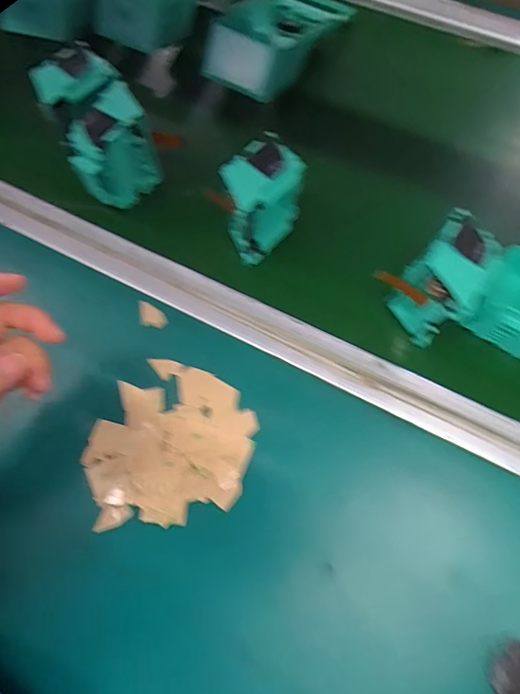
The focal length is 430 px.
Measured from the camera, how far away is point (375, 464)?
31.4 cm

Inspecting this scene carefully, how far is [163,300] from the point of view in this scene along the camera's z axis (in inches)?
14.53

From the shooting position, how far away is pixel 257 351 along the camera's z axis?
1.149ft

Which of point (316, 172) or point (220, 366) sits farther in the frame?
point (316, 172)

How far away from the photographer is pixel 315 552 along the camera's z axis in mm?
296

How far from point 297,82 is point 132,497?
423 millimetres

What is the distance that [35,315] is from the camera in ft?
0.885

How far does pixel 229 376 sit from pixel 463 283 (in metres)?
0.182

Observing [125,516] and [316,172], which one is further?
[316,172]

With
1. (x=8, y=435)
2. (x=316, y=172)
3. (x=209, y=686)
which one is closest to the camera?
(x=209, y=686)

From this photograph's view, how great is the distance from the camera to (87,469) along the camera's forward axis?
318mm

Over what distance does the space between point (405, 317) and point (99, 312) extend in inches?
10.05

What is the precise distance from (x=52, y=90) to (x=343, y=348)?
332 millimetres

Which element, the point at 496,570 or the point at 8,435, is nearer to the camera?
the point at 496,570

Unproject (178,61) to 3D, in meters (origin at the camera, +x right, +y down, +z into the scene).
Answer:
(-0.090, -0.314, 0.476)

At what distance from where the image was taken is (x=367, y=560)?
29.0cm

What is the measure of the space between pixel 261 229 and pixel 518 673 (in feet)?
1.200

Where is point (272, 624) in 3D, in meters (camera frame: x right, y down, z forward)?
(0.008, 0.184, 0.288)

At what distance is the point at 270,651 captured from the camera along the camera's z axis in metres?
0.283

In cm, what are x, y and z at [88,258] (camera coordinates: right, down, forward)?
(-15.3, -7.8, 38.4)

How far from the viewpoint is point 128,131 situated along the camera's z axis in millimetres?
357

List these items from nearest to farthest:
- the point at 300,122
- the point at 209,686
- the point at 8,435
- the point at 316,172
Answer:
the point at 209,686
the point at 8,435
the point at 316,172
the point at 300,122

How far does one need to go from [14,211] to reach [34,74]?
118mm
